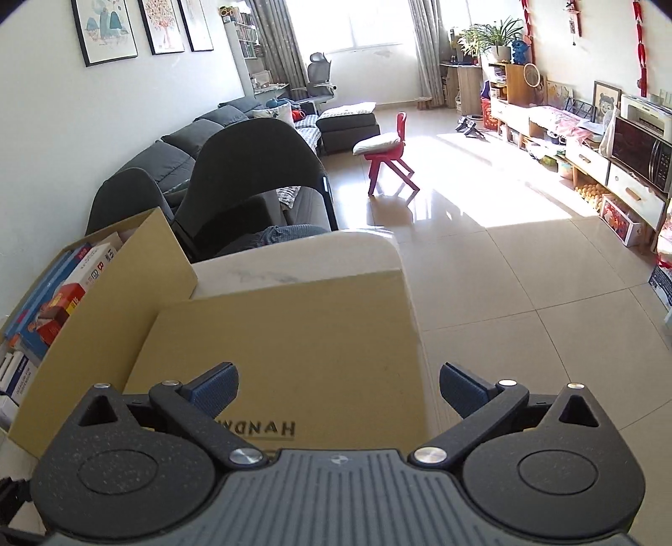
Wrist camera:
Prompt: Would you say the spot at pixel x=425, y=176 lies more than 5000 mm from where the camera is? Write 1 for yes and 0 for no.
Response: 0

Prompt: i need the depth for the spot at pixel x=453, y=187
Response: Roughly 183.3 cm from the viewpoint.

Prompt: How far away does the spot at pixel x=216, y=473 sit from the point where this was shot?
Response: 5.4 cm.

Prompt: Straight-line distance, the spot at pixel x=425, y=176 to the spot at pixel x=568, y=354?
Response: Around 155.6 cm, point to point.

